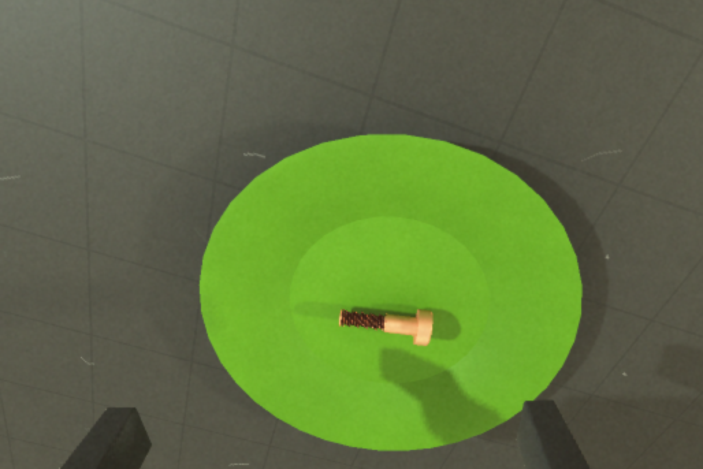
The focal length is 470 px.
In the photo, the plate near (398, 261) is found to the right of the gripper.
The side of the gripper that the bolt near (393, 324) is on is the right.
Right now, the spot at (421, 182) is three inches from the gripper tips.
